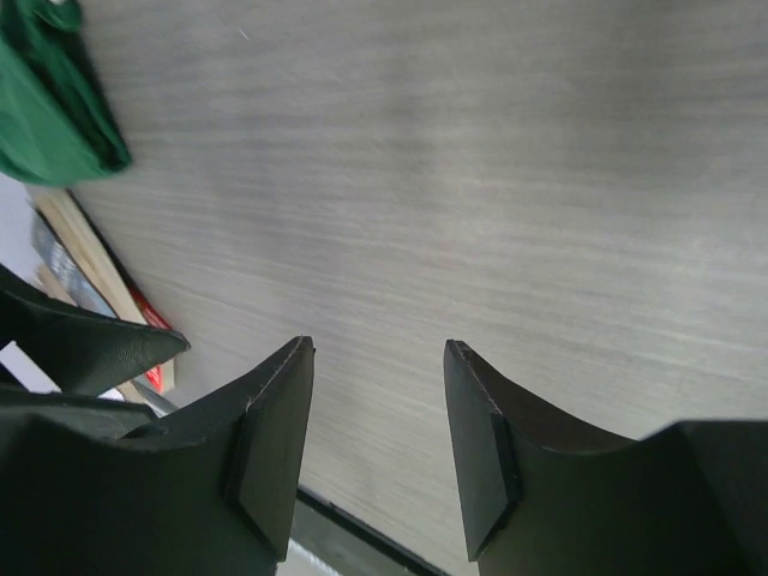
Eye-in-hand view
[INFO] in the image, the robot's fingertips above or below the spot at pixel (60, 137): below
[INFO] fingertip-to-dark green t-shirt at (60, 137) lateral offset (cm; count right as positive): -26.8
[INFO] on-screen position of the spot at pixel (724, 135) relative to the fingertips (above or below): above
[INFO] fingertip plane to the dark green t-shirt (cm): 25.9
